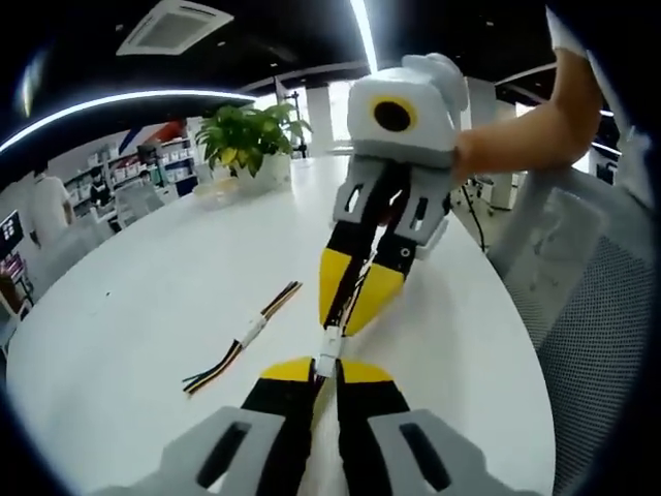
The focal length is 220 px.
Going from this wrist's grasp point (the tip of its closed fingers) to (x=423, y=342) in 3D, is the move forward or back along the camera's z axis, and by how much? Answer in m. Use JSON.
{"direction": "forward", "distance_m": 0.035}

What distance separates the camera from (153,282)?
10.61 inches

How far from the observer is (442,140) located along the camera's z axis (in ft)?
0.365

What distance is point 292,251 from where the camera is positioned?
1.030 feet

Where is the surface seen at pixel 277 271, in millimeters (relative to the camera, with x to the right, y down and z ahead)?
(-64, 19, 273)

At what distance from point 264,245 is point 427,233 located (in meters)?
0.267

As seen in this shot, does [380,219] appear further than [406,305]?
No

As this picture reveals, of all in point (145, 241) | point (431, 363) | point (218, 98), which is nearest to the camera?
point (431, 363)

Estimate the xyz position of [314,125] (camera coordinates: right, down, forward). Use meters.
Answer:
(-0.324, -3.341, 4.844)

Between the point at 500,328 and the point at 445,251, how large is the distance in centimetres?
14.8

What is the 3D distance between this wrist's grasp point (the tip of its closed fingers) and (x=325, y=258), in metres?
0.053

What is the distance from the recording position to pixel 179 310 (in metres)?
0.213

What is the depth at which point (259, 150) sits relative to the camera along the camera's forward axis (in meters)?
0.590

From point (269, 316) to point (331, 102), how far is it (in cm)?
584.0

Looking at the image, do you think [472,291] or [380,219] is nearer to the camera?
[380,219]

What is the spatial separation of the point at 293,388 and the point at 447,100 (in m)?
0.184

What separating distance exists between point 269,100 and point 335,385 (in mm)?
6396

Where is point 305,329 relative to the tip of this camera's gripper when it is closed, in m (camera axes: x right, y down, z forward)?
(-0.017, 0.014, 0.063)

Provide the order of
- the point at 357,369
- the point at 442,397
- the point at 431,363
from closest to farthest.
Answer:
the point at 357,369, the point at 442,397, the point at 431,363

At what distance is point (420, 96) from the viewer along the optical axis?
3.71 inches

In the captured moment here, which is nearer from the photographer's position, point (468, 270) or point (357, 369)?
point (357, 369)

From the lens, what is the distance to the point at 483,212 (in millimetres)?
2551

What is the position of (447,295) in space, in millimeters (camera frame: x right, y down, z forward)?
(128, 41, 204)

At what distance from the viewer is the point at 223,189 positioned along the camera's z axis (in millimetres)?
625

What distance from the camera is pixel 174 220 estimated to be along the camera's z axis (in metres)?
0.576

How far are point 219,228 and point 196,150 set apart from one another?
6232 millimetres

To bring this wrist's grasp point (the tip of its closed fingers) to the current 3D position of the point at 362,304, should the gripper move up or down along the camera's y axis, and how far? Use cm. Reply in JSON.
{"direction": "up", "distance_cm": 2.2}
